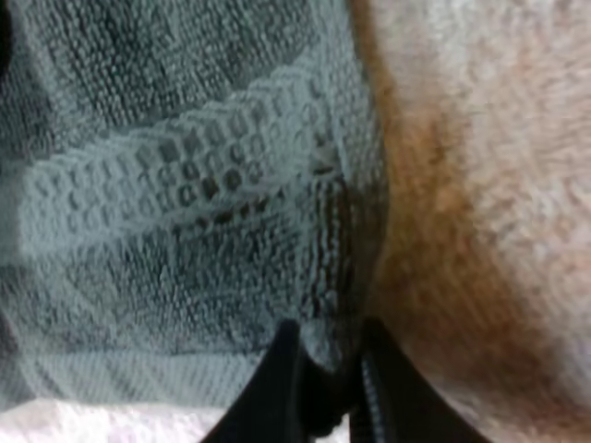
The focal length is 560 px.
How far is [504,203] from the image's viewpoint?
9.9 cm

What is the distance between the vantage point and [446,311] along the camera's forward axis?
0.361 feet

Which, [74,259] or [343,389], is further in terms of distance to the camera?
[74,259]

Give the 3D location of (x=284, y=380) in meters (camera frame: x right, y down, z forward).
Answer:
(-0.003, 0.022, 0.081)

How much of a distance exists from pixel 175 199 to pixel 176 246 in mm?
12

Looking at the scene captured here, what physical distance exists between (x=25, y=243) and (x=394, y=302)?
3.98 inches

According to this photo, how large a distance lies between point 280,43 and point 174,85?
27 millimetres

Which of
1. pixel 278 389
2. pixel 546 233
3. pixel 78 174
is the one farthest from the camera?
pixel 78 174

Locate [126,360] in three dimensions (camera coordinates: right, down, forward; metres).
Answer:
(-0.048, 0.035, 0.153)

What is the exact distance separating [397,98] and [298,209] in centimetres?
3.0

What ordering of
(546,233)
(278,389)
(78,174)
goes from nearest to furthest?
(278,389), (546,233), (78,174)

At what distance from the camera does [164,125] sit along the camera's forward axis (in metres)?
0.13

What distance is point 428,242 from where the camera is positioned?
0.352 ft

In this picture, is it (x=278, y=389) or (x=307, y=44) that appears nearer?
(x=278, y=389)

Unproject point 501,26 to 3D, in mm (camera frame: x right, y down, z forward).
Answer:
(32, -33, 91)

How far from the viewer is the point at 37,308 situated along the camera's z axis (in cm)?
15.8

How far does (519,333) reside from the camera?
0.346ft

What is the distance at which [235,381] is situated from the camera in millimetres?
136

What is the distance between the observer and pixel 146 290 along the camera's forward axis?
0.459ft

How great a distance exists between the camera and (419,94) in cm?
10.0

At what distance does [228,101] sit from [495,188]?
0.188 feet

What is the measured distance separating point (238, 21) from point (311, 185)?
0.04m

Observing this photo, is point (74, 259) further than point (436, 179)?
Yes
